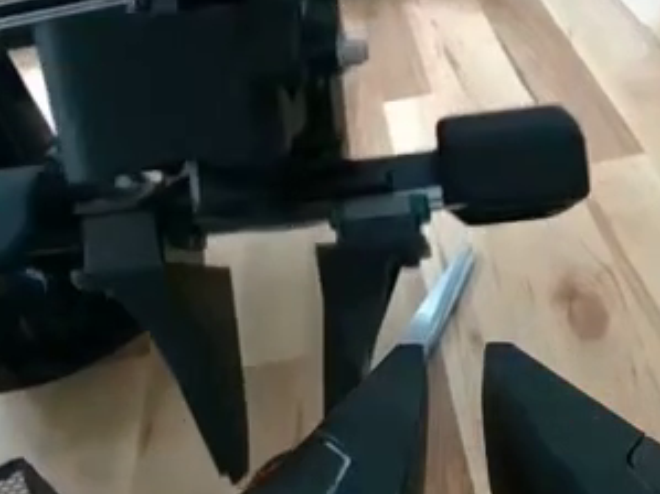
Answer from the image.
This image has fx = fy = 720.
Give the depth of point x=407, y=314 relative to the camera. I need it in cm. It's roughly 33.3 cm from the lens.
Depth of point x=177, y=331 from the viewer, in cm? Point x=177, y=331 sits about 20.4 cm away.
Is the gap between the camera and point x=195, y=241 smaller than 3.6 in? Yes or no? No.
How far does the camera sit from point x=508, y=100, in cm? The depth is 44.6 cm.
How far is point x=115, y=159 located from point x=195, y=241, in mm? Estimated: 74 mm.
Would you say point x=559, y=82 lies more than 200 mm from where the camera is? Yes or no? Yes.
